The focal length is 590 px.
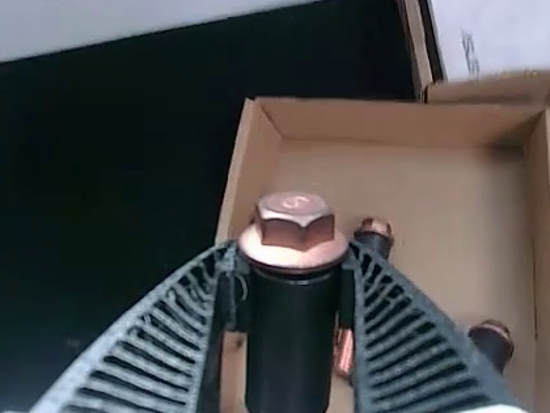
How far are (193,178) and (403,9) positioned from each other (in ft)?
0.50

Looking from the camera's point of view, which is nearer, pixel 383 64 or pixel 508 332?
pixel 508 332

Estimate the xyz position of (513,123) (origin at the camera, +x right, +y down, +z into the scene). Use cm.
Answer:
(11.9, -4.1, 28.4)

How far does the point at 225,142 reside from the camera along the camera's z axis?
0.35 meters

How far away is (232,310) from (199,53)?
288 mm

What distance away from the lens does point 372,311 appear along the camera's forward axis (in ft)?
0.35

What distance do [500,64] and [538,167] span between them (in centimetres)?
5.5

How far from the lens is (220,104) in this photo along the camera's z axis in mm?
364

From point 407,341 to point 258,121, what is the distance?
222 mm

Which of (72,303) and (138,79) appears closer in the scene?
(72,303)

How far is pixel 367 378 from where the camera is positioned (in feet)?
0.30

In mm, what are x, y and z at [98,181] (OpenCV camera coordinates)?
(-104, -15, 363)

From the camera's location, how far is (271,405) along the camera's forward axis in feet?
0.44

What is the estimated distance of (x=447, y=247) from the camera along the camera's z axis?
294 mm

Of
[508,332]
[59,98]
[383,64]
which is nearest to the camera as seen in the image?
[508,332]

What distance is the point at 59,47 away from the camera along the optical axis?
41.5 centimetres

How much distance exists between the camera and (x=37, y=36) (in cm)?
40.4

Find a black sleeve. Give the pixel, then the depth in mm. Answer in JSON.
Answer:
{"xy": [291, 340], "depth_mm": 125}
